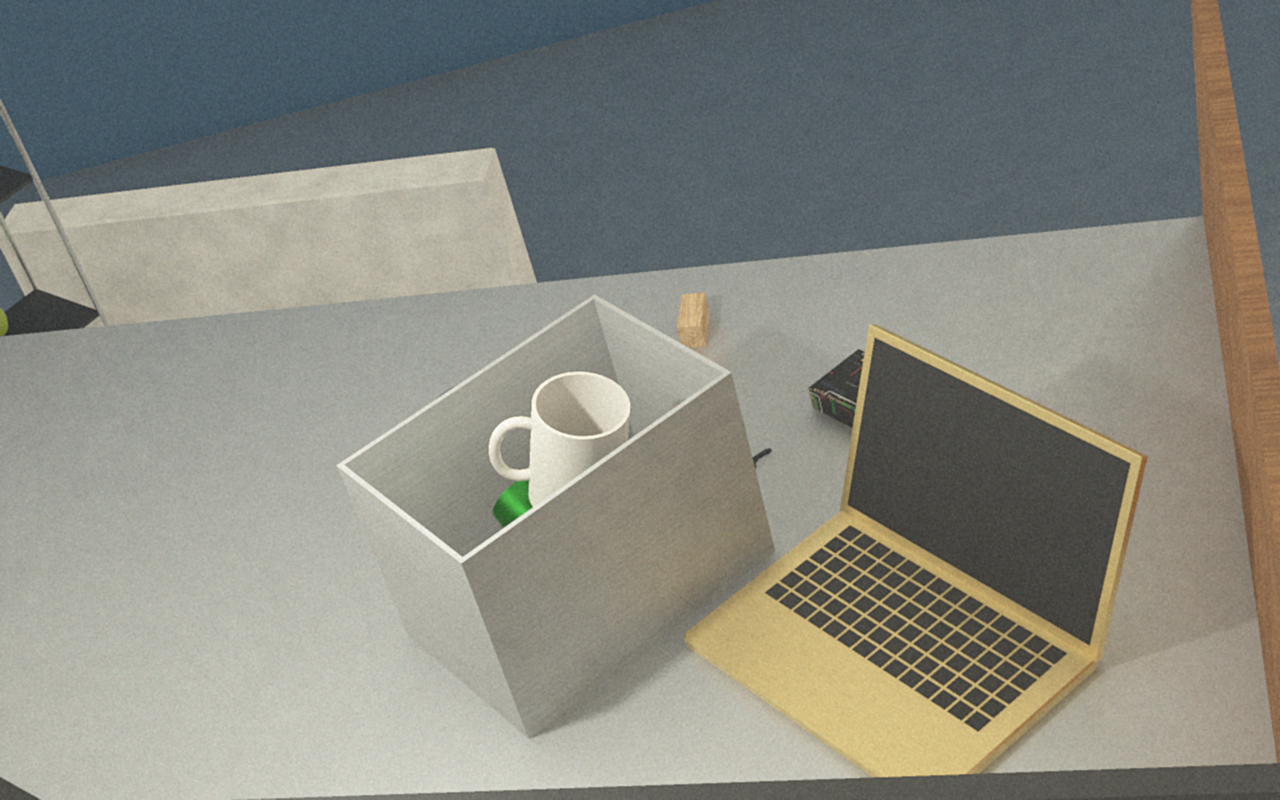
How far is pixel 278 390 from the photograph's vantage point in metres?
2.27

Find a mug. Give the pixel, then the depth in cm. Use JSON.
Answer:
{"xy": [569, 415], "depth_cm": 178.7}

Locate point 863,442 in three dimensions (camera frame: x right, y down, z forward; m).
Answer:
(0.207, 0.039, 1.845)

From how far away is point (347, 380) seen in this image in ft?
7.38

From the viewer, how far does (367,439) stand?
2157 millimetres

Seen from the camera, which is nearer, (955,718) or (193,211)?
(955,718)

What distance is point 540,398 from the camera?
174.5cm

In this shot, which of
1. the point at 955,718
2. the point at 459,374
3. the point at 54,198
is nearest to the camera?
the point at 955,718

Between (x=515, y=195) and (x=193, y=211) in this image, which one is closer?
(x=193, y=211)

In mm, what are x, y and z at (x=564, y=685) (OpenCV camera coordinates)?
(-67, 254, 1767)

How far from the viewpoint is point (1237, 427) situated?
5.768ft

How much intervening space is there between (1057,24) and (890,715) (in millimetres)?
2565

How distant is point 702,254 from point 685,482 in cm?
187.5

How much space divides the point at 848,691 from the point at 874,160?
2.15 m

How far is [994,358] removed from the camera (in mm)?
2028

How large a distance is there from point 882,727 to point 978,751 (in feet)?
0.28

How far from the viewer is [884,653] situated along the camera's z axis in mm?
1732

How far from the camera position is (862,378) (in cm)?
183.1
